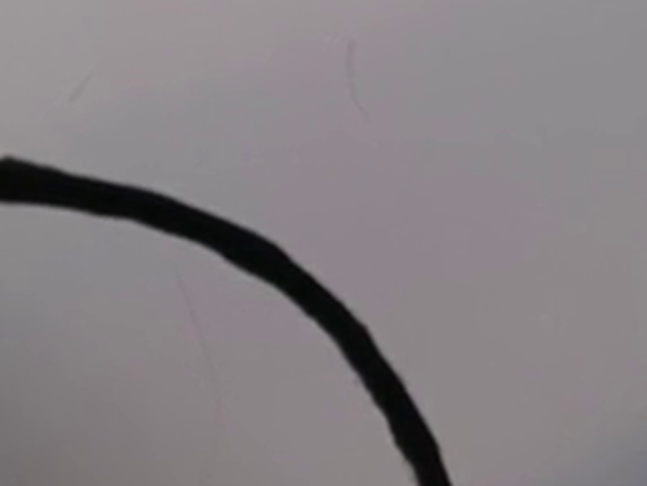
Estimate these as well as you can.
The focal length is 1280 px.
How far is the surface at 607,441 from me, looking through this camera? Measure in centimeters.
73.4cm
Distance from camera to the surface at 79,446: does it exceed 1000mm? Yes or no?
no
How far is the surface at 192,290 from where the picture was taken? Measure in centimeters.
63.6cm
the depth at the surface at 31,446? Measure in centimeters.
62.4cm
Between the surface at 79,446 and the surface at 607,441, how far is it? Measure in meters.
0.306m
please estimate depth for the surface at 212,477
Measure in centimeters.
65.8cm
